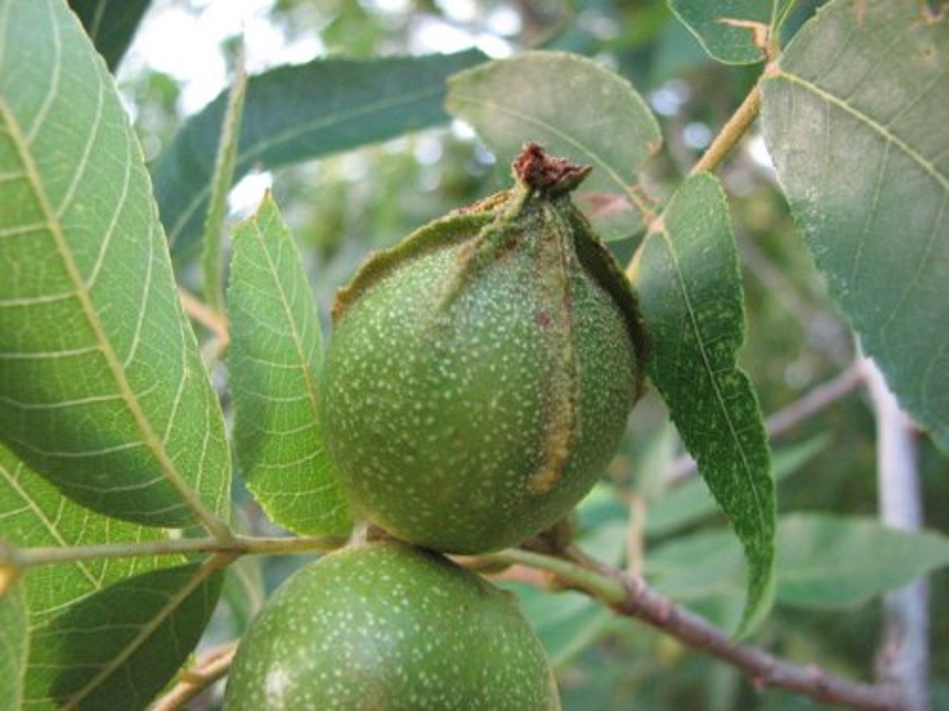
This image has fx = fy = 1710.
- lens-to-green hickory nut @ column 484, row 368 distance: 15.4 centimeters
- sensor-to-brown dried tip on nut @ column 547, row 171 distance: 16.0 centimeters
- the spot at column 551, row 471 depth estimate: 15.6 centimeters
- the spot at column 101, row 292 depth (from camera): 14.9 centimeters
